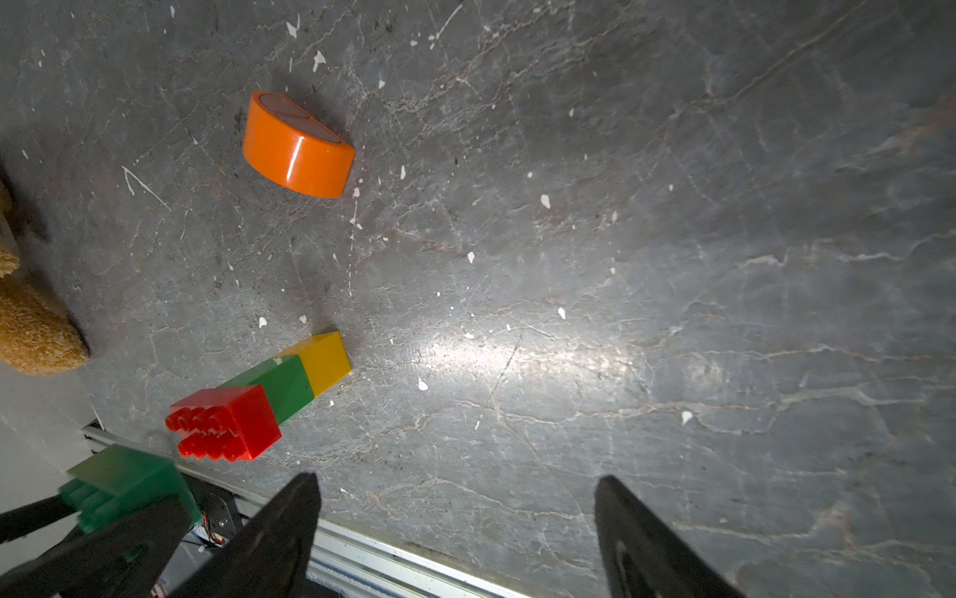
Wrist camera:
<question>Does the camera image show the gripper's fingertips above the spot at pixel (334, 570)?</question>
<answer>yes</answer>
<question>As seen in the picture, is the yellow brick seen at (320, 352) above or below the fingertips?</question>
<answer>above</answer>
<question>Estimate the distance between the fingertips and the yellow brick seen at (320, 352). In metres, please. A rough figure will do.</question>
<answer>0.18 metres</answer>
